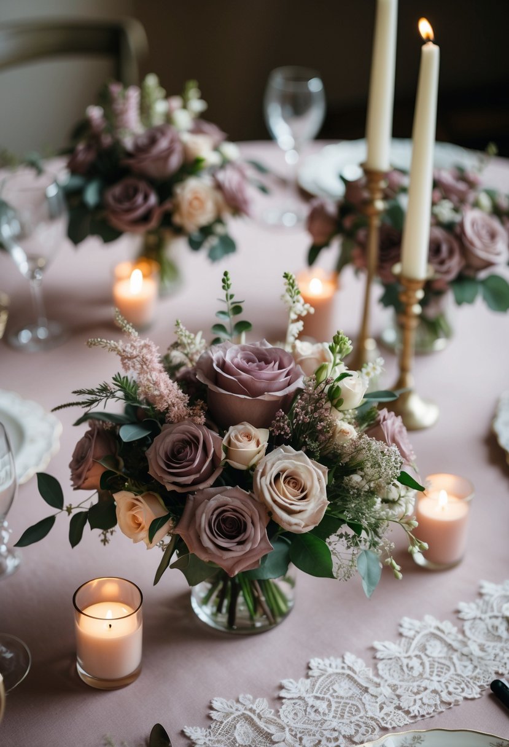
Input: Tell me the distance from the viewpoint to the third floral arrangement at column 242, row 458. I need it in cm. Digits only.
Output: 99.2
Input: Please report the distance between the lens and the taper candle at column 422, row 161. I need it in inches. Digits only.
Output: 47.7
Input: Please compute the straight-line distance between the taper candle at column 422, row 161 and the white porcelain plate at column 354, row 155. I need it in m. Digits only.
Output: 0.579
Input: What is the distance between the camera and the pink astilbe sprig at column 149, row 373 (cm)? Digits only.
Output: 100.5
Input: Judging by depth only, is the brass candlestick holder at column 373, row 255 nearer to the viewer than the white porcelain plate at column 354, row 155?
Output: Yes.
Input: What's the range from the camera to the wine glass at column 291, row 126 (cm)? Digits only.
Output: 176.4
